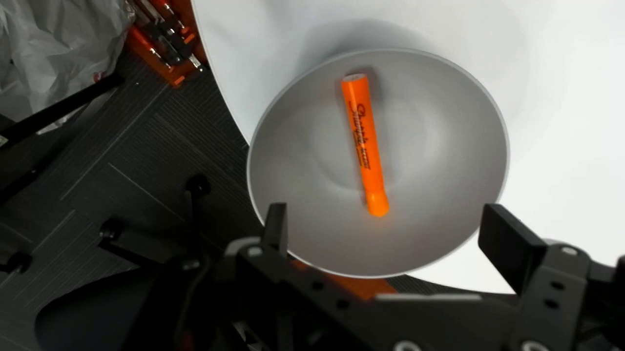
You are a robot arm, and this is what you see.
range to the bowl at (425, 161): 303 mm
range to the spot at (19, 25): 672 mm
range to the spot at (108, 140): 1048 mm
range to the spot at (207, 133): 1033 mm
range to the spot at (124, 41): 896 mm
